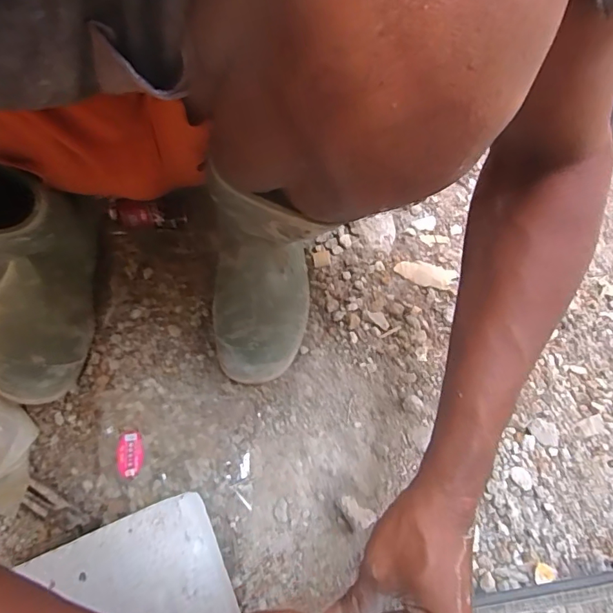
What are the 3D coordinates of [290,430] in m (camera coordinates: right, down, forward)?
(-0.018, 0.135, 0.507)

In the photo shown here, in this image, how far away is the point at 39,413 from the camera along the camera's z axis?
20.13 inches

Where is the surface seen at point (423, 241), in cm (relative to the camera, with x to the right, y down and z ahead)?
(14.6, -8.1, 58.1)

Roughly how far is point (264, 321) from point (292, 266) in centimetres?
7.2

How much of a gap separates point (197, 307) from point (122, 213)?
0.494 feet

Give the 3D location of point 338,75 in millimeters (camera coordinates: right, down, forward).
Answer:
(9, -66, 134)

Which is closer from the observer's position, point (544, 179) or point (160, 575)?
point (544, 179)

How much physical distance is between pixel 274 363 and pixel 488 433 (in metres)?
0.25

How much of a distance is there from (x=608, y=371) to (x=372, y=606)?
38.6 centimetres

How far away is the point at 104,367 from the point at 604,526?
54.6 cm

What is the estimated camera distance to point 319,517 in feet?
1.58

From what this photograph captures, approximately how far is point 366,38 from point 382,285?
44.0cm

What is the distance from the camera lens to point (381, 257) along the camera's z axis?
0.56 meters

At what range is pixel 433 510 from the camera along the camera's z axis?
301mm

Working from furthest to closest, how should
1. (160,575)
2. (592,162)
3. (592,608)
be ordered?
(592,608) > (160,575) > (592,162)

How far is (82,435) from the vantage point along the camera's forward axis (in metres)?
0.51

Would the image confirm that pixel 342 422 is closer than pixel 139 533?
No

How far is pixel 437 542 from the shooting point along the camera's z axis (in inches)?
11.54

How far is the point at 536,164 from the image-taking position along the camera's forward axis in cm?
28.4

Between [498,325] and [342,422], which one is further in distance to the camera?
[342,422]

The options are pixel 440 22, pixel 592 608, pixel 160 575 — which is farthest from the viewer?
pixel 592 608

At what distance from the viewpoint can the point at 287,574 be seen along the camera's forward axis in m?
0.47

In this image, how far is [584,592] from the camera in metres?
0.35
